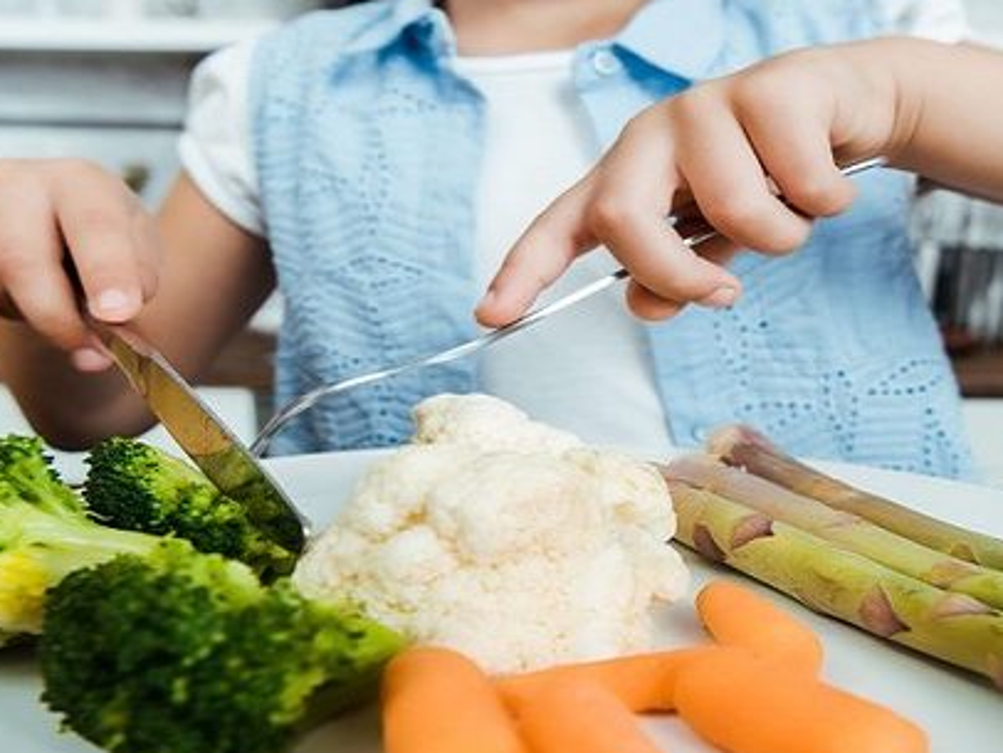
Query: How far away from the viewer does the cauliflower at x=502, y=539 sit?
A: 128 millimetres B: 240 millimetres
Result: B: 240 millimetres
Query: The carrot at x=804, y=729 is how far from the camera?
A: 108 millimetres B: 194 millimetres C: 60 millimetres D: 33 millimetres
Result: B: 194 millimetres
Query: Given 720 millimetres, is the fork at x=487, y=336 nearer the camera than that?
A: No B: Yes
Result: B: Yes
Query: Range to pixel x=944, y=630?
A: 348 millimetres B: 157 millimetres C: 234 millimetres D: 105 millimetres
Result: C: 234 millimetres
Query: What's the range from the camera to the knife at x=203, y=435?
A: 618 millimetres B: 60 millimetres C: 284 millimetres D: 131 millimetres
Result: C: 284 millimetres
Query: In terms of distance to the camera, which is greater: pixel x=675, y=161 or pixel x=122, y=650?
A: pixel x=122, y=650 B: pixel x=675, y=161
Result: B: pixel x=675, y=161
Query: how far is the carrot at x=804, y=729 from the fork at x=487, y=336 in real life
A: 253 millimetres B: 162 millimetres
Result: B: 162 millimetres
